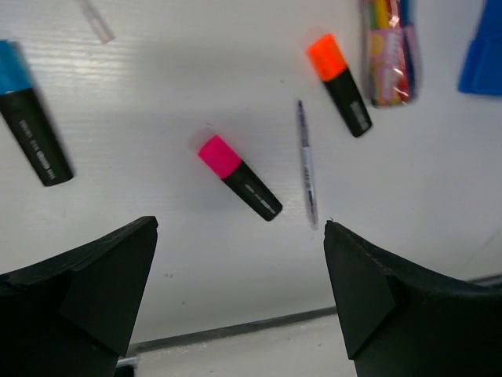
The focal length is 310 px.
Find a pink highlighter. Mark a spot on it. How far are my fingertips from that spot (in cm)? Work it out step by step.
Where the fingertips would meet: pixel (238, 225), depth ≈ 14.9 cm
Pink highlighter: pixel (218, 156), depth ≈ 27.5 cm
Ahead = object depth − fingertip depth = 27.5 − 14.9 = 12.6 cm
Right of the fingertips ≈ -2.3 cm
Down from the fingertips ≈ -4.8 cm
Straight-line distance = √(ahead² + right² + down²) = √(12.6² + (-2.3)² + (-4.8)²) = 13.7 cm
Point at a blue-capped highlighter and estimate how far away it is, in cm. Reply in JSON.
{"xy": [21, 110], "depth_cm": 21.8}
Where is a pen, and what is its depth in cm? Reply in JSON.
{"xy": [307, 162], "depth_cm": 32.0}
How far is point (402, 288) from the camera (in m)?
0.073
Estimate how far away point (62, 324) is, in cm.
7.6
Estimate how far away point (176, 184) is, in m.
0.288
